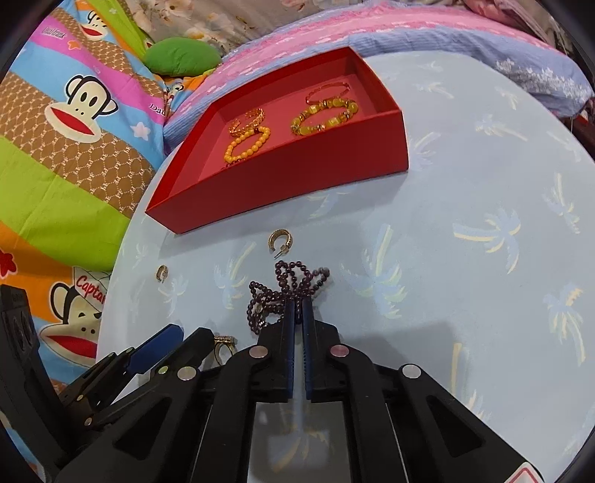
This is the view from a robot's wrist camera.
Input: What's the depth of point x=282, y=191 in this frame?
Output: ~6.8in
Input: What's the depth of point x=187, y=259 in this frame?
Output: ~8.2in
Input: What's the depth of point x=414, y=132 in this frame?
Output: ~6.3in
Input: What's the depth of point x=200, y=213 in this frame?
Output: ~7.8in
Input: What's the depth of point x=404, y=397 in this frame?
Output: ~2.3in
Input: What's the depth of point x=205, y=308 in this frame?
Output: ~6.6in
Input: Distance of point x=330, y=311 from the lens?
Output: ~5.0in
